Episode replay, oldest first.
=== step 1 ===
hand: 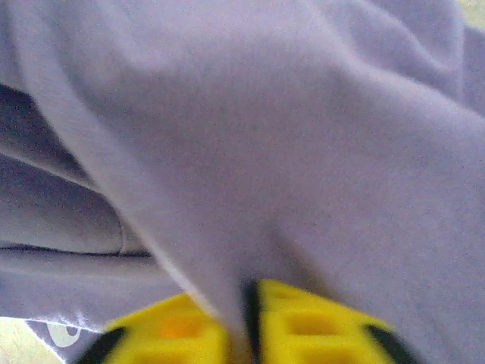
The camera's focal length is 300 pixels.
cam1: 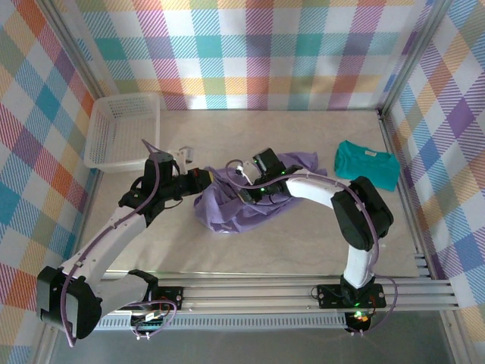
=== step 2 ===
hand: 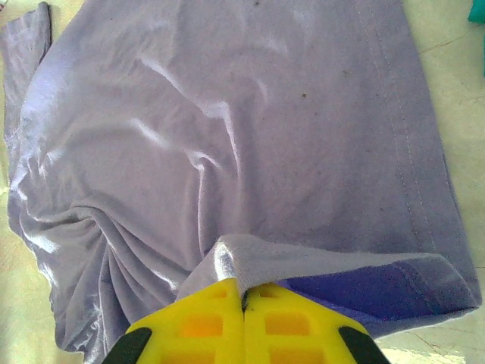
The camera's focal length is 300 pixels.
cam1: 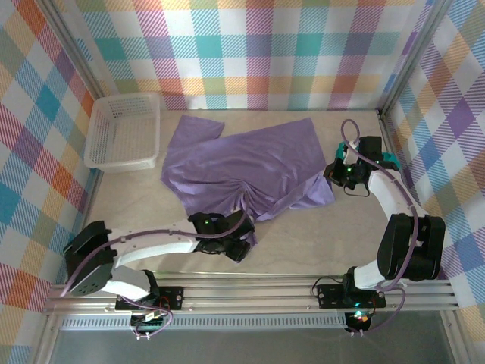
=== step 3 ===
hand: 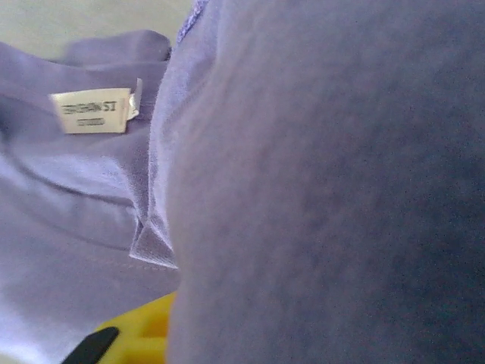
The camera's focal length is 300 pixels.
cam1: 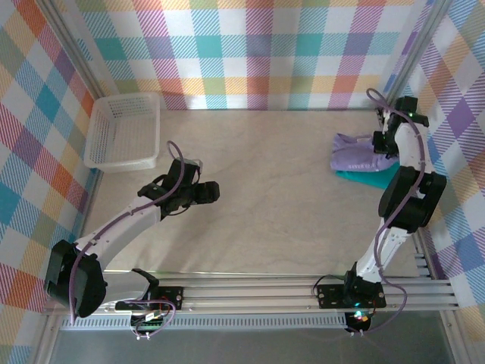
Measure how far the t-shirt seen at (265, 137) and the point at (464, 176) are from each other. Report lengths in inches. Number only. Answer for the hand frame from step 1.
3
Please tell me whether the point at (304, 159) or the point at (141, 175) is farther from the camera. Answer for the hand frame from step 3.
point at (141, 175)
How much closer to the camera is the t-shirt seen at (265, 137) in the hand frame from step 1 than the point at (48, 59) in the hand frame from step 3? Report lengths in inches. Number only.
4
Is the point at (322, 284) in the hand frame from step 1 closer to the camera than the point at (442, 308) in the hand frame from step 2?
yes
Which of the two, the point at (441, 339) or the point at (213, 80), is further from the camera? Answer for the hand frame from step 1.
point at (441, 339)
